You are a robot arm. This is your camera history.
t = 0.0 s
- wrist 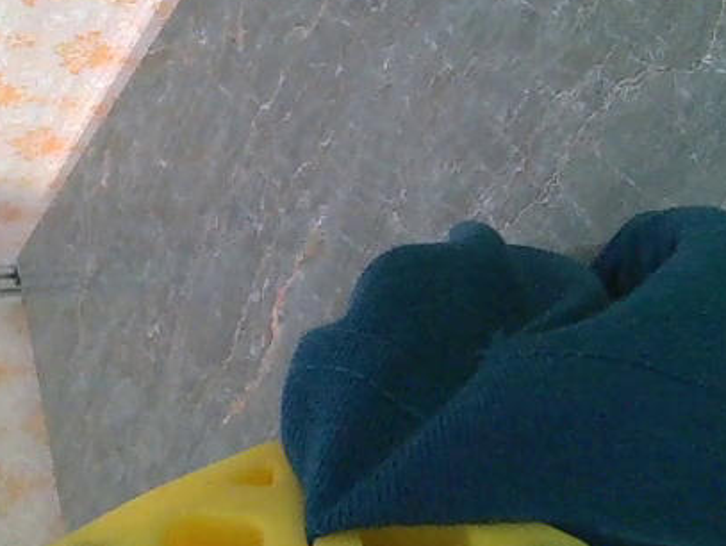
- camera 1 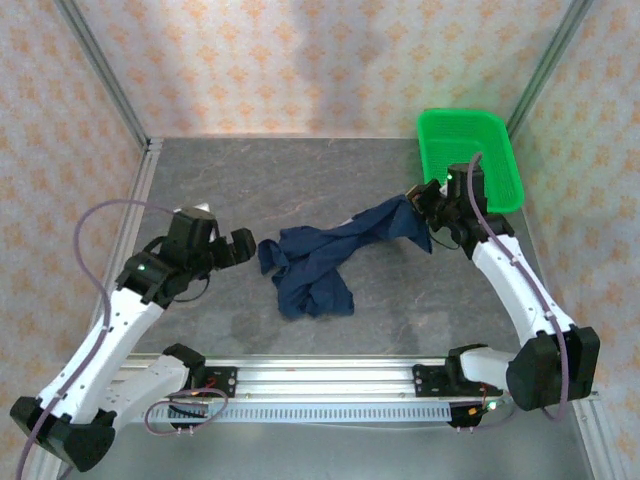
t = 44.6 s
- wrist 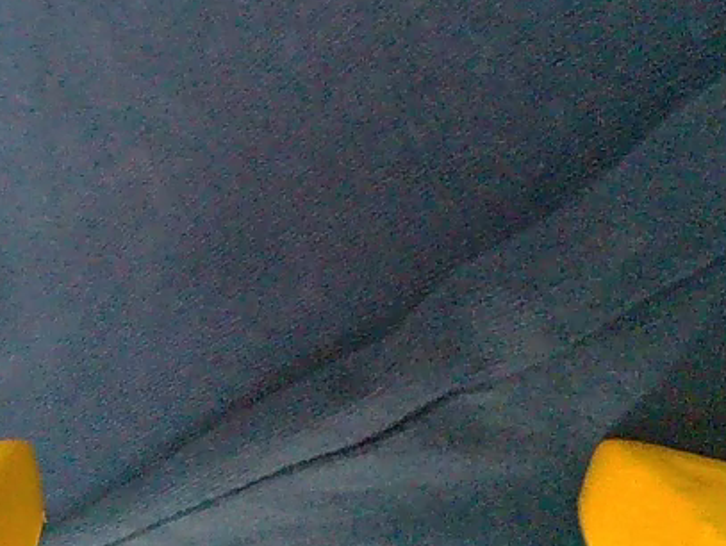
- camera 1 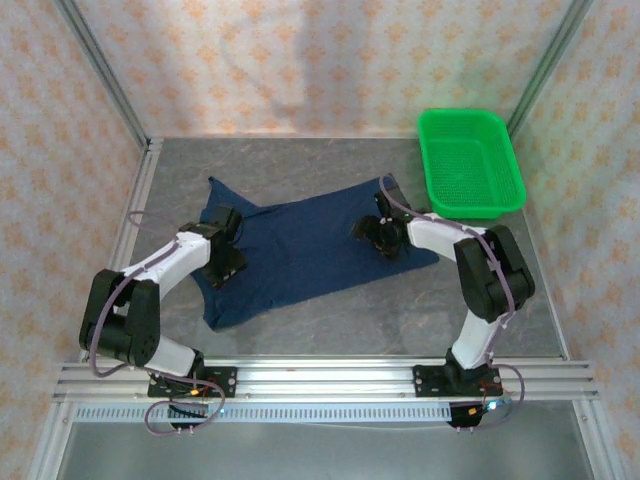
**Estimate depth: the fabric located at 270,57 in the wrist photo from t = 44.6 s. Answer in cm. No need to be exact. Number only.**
9

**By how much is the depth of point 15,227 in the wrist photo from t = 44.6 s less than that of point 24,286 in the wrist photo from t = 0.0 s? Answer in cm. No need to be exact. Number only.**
69

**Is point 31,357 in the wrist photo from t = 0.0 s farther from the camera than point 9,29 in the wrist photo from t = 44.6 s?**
Yep

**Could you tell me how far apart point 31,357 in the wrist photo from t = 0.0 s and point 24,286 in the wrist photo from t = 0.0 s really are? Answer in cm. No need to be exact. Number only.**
12

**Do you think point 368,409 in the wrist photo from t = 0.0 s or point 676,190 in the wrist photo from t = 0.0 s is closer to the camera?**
point 368,409 in the wrist photo from t = 0.0 s

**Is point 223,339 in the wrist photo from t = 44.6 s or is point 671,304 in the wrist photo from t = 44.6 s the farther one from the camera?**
point 223,339 in the wrist photo from t = 44.6 s

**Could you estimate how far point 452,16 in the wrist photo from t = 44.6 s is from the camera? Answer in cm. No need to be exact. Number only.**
8

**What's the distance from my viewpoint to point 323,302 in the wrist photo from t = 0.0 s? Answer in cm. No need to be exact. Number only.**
42

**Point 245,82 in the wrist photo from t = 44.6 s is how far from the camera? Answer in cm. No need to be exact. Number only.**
10

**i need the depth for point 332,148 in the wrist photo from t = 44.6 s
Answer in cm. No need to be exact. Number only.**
9

